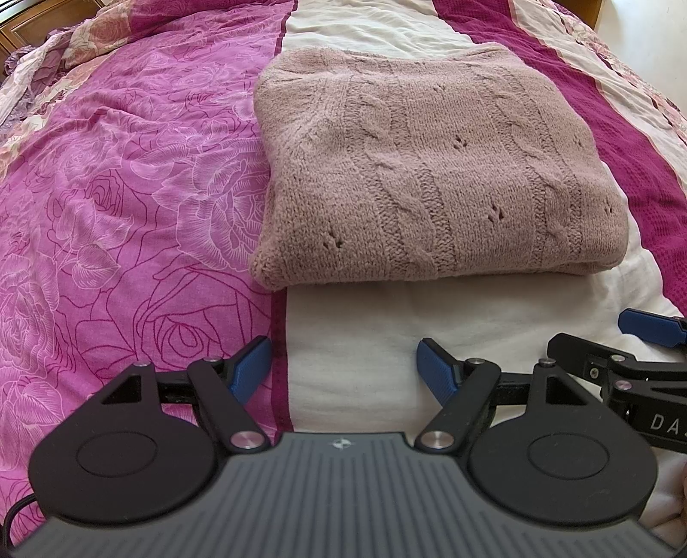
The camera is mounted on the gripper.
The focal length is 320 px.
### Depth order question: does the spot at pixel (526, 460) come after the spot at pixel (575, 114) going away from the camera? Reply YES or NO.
NO

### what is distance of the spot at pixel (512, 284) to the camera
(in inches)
6.5 in

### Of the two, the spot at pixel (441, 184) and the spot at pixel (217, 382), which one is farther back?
the spot at pixel (441, 184)

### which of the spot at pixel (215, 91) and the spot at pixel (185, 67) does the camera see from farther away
the spot at pixel (185, 67)

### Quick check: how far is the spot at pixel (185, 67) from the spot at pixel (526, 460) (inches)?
18.7 in

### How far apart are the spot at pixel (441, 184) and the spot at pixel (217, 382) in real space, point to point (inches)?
4.7 in

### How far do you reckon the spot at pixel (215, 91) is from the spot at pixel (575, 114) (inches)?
12.6 in

